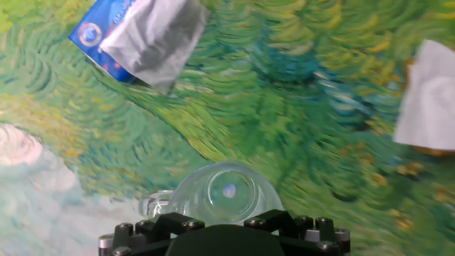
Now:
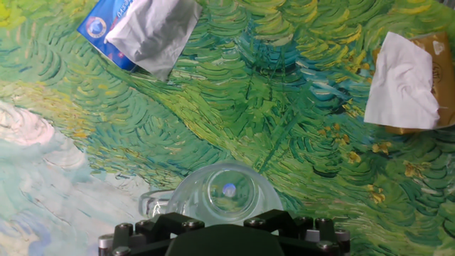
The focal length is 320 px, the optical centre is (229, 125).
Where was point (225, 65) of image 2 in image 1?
[234, 76]
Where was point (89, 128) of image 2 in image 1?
[82, 146]
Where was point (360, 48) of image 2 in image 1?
[390, 58]
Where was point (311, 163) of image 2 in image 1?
[330, 185]
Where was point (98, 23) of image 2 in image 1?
[92, 30]
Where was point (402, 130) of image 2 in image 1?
[435, 151]
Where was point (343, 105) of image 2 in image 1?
[367, 121]
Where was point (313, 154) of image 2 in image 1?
[332, 176]
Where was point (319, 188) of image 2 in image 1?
[338, 213]
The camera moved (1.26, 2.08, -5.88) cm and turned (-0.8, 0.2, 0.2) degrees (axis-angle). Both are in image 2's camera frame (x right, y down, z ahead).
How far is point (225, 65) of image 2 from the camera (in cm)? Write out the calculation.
In image 1: (234, 76)
Lens distortion: small
With the camera's turn undone = (234, 76) rotated by (0.8, -0.2, -0.2) degrees = (233, 71)
Shift in x = 233 − 225 = 8 px, too small to triangulate
Estimated depth ≈ 52.9 cm
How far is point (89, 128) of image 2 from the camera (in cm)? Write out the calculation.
In image 1: (82, 146)
Lens distortion: small
With the camera's turn undone = (82, 146) rotated by (0.8, -0.2, -0.2) degrees = (81, 142)
Shift in y = 142 − 128 = 14 px
Pixels from centre = 142 − 125 = 17 px
Depth = (focal length × move down − pixels from centre × move ahead) ÷ shift = (320 × 2.08 − 17 × (-5.88)) ÷ 14 = (665.6 − (-99.96)) ÷ 14 = 765.56 ÷ 14 = 54.7 cm
